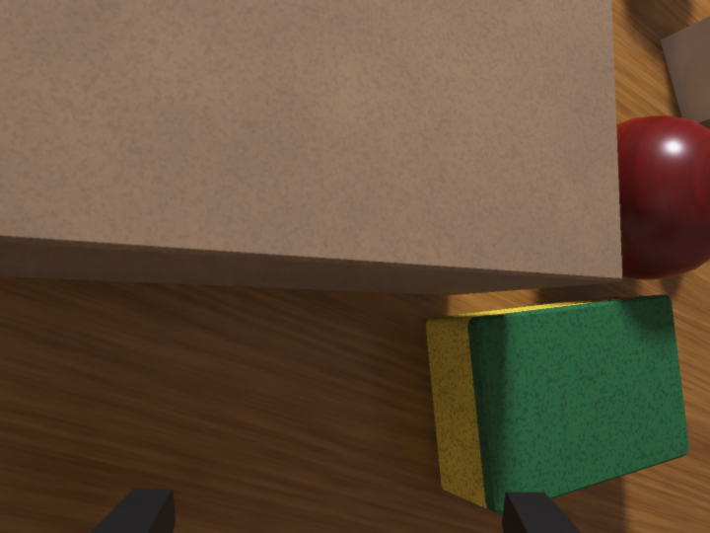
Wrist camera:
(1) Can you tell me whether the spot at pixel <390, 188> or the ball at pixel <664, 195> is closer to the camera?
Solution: the spot at pixel <390, 188>
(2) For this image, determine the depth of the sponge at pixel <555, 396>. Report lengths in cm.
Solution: 17.3 cm
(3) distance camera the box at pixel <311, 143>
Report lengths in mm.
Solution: 100 mm
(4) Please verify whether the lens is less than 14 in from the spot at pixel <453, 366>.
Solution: yes
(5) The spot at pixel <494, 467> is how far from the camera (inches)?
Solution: 6.3 in
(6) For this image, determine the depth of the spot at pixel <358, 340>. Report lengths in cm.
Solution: 17.8 cm
